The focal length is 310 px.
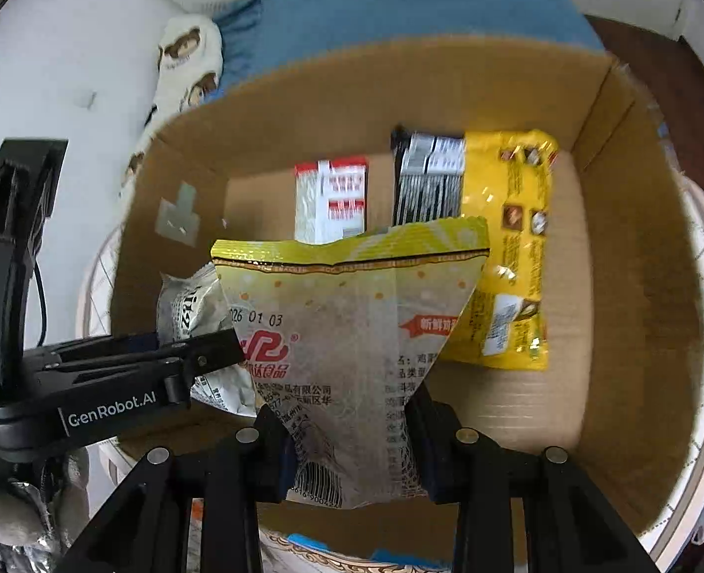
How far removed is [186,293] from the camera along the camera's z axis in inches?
5.83

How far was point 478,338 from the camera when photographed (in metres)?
0.163

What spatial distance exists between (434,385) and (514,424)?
2.50 inches

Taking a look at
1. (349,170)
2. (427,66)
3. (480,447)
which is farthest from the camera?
(349,170)

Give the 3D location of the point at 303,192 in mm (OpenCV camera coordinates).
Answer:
(-38, -73, 229)

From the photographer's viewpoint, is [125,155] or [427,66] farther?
[125,155]

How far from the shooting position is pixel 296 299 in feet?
0.293

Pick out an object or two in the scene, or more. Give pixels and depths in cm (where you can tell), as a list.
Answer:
- open cardboard box [645,338]
- red-and-white snack pack [331,199]: 22.4 cm
- black-and-yellow snack pack [501,240]: 15.6 cm
- blue cushion [383,27]
- bear-print cloth [184,60]: 73.6 cm
- yellow-topped translucent snack bag [353,329]: 8.7 cm

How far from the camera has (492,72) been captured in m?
0.126

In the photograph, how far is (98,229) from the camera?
72.0 centimetres

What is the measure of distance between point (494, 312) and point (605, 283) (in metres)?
0.087

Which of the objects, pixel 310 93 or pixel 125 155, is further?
pixel 125 155

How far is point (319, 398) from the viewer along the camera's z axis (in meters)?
0.087

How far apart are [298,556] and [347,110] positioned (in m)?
0.431

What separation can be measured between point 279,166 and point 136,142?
0.984 meters

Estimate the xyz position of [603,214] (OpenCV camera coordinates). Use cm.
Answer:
(16.2, -4.8, 14.5)

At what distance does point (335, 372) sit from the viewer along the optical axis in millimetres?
87

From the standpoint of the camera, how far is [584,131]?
0.144 m
